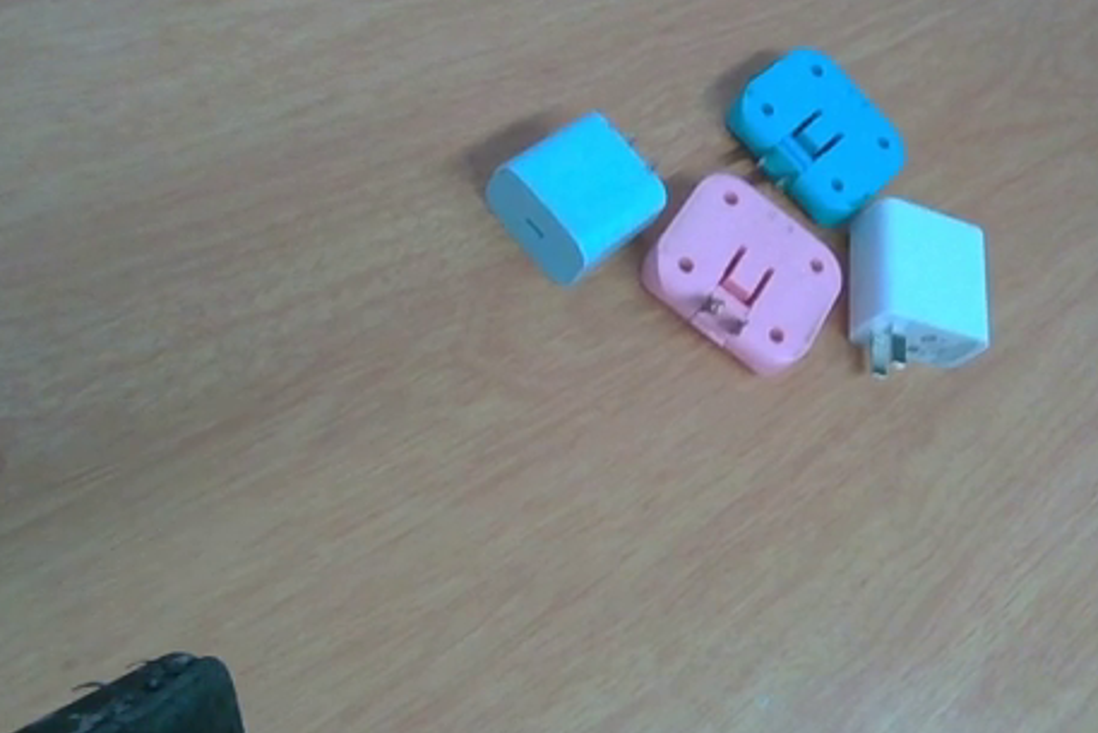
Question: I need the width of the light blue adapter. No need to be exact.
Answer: about 0.05 m

